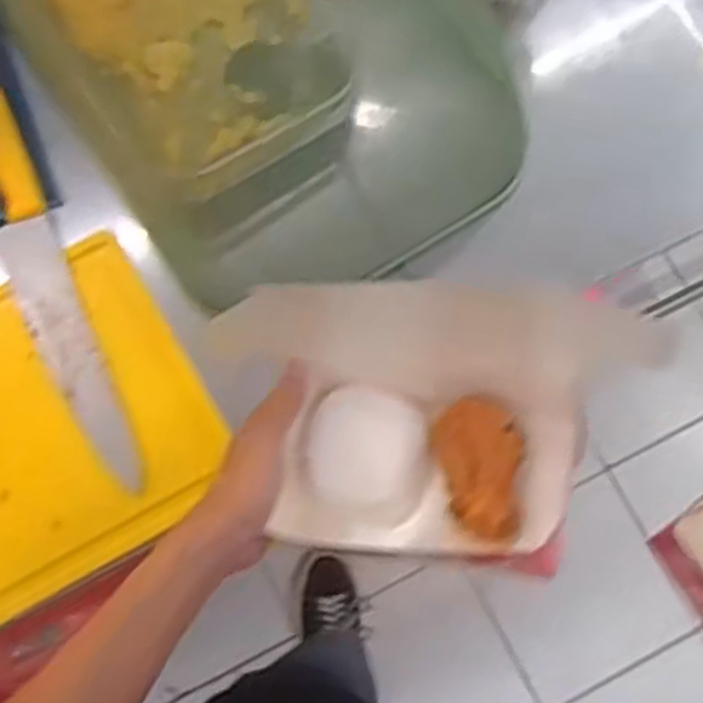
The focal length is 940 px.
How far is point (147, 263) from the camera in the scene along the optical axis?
0.782m

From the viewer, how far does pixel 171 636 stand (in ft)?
1.876

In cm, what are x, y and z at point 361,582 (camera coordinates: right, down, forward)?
(1.5, 38.9, 155.2)

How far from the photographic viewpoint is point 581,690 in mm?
1529

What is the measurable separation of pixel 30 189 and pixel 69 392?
0.188 metres

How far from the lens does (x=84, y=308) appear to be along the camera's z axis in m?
0.769

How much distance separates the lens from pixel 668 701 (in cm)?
150.2

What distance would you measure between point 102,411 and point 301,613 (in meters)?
0.873

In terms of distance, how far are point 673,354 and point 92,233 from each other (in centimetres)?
121.3

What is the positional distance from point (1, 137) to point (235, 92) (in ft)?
0.661

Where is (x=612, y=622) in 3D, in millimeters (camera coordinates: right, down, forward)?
(423, 444, 1526)

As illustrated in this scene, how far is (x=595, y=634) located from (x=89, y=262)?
1112 mm

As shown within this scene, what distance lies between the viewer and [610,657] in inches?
60.01

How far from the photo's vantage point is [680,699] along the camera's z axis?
1.496 meters

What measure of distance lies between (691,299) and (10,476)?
1308 mm

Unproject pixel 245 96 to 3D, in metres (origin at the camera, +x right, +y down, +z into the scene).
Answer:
(-0.092, -0.217, 0.809)

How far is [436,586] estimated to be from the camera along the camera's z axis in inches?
61.52

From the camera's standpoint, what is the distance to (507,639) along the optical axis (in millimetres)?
1549
